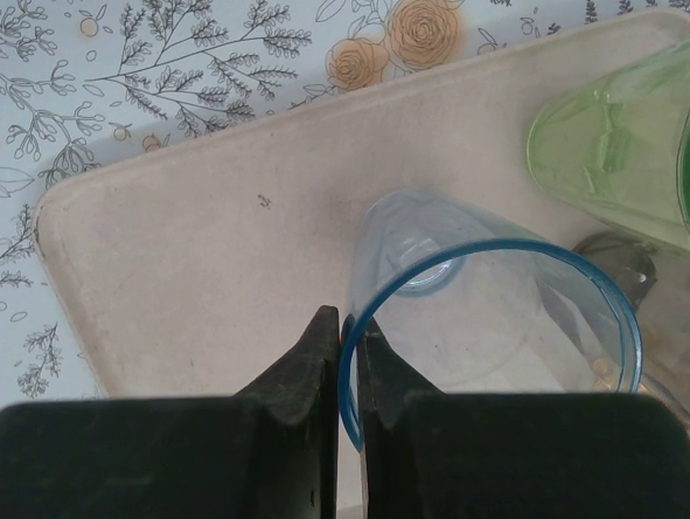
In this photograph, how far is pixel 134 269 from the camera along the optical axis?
0.879 feet

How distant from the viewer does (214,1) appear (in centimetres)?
23.8

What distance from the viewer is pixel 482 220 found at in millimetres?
254

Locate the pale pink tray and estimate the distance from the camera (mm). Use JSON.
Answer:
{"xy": [196, 250], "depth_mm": 267}

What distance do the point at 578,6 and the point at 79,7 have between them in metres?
0.265

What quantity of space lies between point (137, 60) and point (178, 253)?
107 millimetres

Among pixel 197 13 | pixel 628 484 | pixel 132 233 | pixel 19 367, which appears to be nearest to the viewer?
pixel 628 484

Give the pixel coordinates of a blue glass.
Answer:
[487,319]

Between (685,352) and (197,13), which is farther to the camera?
(197,13)

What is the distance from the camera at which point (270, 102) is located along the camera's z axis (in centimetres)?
25.1

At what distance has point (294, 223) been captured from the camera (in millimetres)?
265

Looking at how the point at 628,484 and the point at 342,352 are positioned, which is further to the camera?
the point at 342,352

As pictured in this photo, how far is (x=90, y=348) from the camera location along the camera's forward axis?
275mm

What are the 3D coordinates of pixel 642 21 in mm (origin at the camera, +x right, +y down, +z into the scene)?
(159, -127, 243)

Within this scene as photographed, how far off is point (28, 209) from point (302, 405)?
0.262 metres

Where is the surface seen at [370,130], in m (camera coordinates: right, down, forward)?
(0.014, -0.072, 0.254)

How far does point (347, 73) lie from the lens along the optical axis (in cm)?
24.9

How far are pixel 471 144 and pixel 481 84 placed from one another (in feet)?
0.105

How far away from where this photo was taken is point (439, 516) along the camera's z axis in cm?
3.2
